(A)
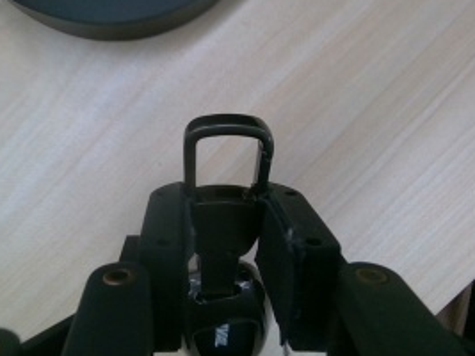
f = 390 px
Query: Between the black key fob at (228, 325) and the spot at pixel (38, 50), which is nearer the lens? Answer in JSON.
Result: {"estimate": "black key fob at (228, 325)"}
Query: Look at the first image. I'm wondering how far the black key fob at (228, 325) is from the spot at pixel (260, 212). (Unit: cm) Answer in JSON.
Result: {"estimate_cm": 2.9}
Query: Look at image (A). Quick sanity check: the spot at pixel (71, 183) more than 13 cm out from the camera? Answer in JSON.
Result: {"estimate": true}
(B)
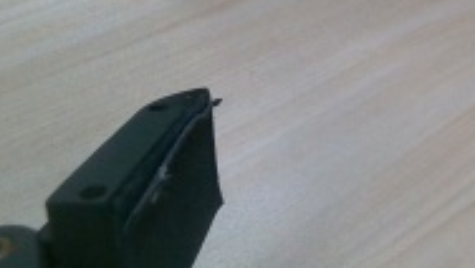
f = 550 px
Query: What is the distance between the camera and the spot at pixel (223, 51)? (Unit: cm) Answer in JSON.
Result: {"estimate_cm": 19.3}
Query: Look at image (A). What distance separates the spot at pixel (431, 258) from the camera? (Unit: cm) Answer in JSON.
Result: {"estimate_cm": 21.5}
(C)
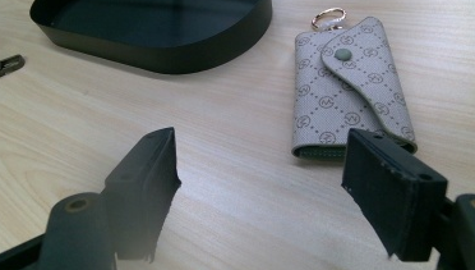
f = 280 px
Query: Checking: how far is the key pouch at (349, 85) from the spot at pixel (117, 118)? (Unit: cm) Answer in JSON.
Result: {"estimate_cm": 17.4}
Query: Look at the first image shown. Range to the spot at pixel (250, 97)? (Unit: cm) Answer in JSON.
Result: {"estimate_cm": 19.1}
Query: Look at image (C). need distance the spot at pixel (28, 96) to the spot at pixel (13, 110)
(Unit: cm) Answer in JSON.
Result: {"estimate_cm": 1.8}
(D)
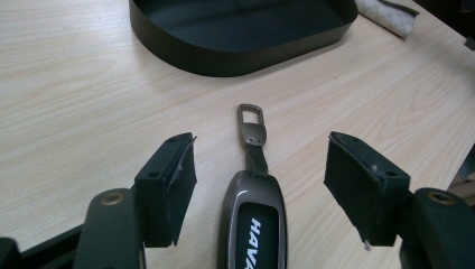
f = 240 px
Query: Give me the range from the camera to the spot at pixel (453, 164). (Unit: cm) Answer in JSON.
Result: {"estimate_cm": 24.5}
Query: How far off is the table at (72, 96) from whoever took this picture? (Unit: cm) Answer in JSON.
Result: {"estimate_cm": 16.9}
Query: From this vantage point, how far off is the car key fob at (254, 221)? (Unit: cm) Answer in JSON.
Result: {"estimate_cm": 14.0}
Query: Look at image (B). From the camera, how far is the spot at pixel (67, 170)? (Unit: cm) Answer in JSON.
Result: {"estimate_cm": 16.7}
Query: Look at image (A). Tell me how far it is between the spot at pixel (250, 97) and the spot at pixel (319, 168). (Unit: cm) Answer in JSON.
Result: {"estimate_cm": 5.0}
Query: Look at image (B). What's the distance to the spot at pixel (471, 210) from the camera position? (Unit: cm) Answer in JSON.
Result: {"estimate_cm": 17.3}
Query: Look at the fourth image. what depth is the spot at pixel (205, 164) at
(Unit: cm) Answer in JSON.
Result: {"estimate_cm": 17.0}
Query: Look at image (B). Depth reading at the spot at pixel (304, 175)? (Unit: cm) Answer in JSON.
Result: {"estimate_cm": 17.4}
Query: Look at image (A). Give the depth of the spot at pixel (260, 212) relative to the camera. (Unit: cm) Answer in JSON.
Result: {"estimate_cm": 10.1}
